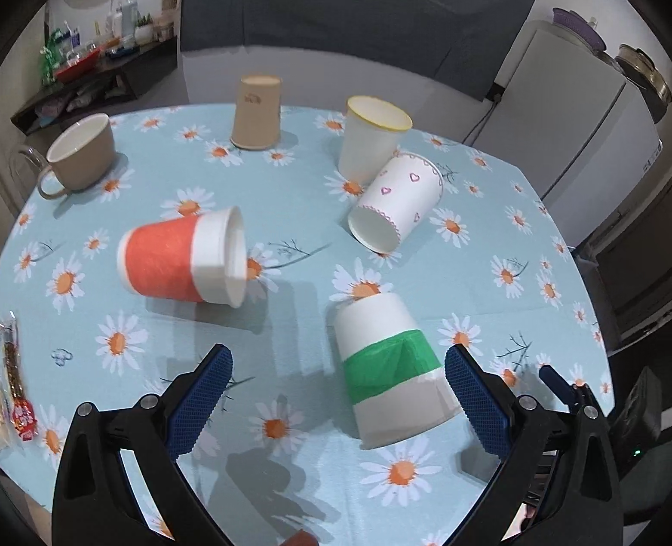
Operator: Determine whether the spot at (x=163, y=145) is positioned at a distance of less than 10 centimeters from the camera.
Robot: Nope.
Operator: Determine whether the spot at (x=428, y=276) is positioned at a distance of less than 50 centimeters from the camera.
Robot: Yep.
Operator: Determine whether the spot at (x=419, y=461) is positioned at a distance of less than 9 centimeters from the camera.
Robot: Nope.
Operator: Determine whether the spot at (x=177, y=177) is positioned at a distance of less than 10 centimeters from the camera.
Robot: Nope.
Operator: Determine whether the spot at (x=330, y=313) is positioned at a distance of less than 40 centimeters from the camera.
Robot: Yep.
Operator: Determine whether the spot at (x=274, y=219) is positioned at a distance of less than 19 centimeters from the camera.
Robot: Nope.
